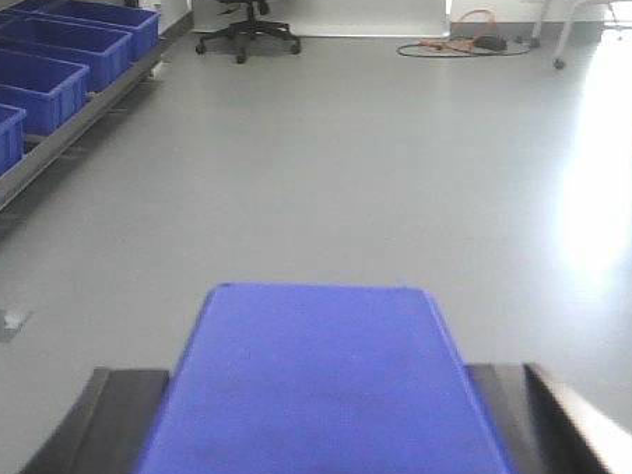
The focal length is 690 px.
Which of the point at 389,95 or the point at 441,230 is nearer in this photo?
the point at 441,230

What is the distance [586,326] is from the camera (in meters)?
1.66

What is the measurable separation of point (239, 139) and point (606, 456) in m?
2.88

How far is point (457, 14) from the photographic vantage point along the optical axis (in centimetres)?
414.3

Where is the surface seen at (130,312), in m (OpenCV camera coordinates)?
(-0.486, 0.198, 1.822)

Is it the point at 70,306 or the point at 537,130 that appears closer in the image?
the point at 70,306

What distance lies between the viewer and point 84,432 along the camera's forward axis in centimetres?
9.4

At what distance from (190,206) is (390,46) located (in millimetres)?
2214

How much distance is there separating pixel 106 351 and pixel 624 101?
2.53 metres

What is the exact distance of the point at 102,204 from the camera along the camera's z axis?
7.905ft

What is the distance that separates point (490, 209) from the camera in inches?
87.99

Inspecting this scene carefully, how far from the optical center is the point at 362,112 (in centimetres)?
314.5

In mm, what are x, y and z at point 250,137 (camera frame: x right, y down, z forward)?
(-275, -422, 2920)

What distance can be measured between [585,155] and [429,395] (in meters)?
2.70

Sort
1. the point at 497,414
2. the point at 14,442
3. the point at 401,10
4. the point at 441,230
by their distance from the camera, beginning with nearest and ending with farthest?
the point at 497,414 → the point at 14,442 → the point at 441,230 → the point at 401,10

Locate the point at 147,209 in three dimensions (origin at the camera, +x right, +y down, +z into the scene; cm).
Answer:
(-57.7, -9.7, 236.9)

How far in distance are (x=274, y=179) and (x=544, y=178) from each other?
37.67 inches

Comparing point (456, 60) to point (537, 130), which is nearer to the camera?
point (537, 130)

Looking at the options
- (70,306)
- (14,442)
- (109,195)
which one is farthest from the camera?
(109,195)

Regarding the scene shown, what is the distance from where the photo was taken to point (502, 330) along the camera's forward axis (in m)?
1.65

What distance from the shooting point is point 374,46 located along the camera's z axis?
412.9cm

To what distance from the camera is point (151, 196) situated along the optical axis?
2.46 m

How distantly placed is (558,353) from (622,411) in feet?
0.67
